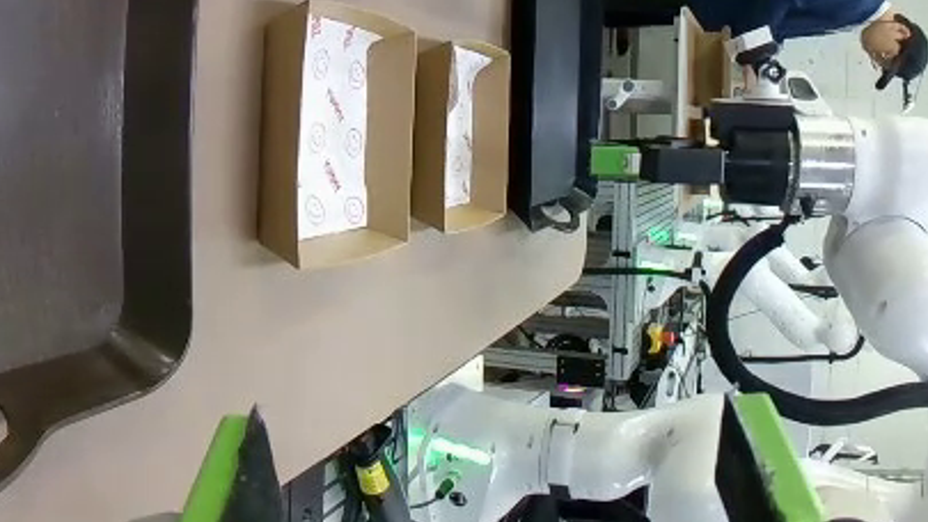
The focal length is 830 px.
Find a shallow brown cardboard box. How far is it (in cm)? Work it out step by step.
Location: (390, 56)
Opposite edges: (331, 263), (342, 4)
Apparent size = √((342 - 331)² + (263 - 4)²) = 259 px
Physical size ≈ 15.6 cm
Depth = focal length · physical size / apparent size = 830 · 15.6 / 259 = 50.0 cm
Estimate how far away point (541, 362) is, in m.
2.52
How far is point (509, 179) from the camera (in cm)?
83.0
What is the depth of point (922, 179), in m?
0.64
